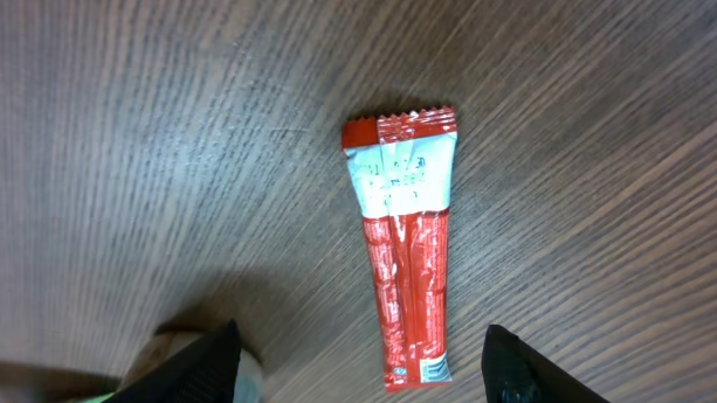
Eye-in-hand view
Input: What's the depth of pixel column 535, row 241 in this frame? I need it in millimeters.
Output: ~139mm
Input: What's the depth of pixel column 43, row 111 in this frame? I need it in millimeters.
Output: ~124mm
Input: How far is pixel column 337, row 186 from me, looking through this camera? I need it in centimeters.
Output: ~13.2cm
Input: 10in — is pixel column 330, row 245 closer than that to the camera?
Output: yes
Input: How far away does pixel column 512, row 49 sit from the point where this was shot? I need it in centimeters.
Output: ~10.0cm
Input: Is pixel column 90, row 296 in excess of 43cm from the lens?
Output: no
